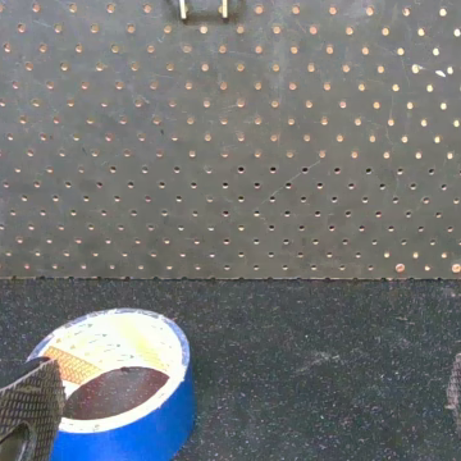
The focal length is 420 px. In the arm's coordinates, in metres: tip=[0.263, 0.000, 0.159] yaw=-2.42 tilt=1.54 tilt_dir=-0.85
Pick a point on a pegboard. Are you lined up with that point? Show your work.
Pegboard: at (314, 138)
Where the gripper would land if lowered straight down: below the picture
Offset right in the picture ≈ 0.041 m
Offset up in the picture ≈ 0.249 m
Picture right, in the arm's axes = (cos(yaw), sin(yaw)) = (cos(-2.42), sin(-2.42)) = (-0.751, -0.661)
Picture up, in the arm's axes = (-sin(yaw), cos(yaw)) = (0.661, -0.751)
Move = offset right × picture right + offset up × picture up = 0.041 × (-0.751, -0.661) + 0.249 × (0.661, -0.751) = (0.134, -0.214) m
Goal = tip + move = (0.263, 0.000) + (0.134, -0.214) = (0.397, -0.214) m
Length of the move = √(0.134² + (-0.214)²) = 0.252 m
Lined up (within 0.02 m)? 0.252 ≥ 0.02, so no
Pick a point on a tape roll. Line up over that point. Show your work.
Tape roll: at (118, 341)
Where the gripper would land if lowered straight down: below the picture
Offset right in the picture ≈ -0.094 m
Offset up in the picture ≈ 0.134 m
Picture right, in the arm's axes = (cos(yaw), sin(yaw)) = (cos(-2.42), sin(-2.42)) = (-0.751, -0.661)
Picture up, in the arm's axes = (-sin(yaw), cos(yaw)) = (0.661, -0.751)
Move = offset right × picture right + offset up × picture up = -0.094 × (-0.751, -0.661) + 0.134 × (0.661, -0.751) = (0.159, -0.038) m
Goal = tip + move = (0.263, 0.000) + (0.159, -0.038) = (0.422, -0.038) m
Length of the move = √(0.159² + (-0.038)²) = 0.163 m
Lined up already (within 0.02 m)? 0.163 ≥ 0.02, so no
